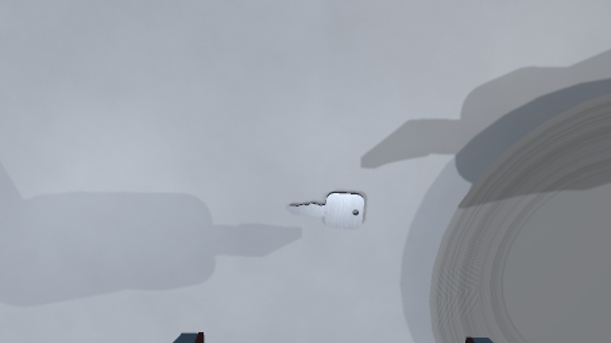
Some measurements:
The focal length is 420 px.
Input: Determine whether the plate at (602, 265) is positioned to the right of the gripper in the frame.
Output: yep
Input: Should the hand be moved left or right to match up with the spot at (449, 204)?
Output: right
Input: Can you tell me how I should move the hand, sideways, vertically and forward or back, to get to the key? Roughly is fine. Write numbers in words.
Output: right by one centimetre, up by zero centimetres, forward by eleven centimetres
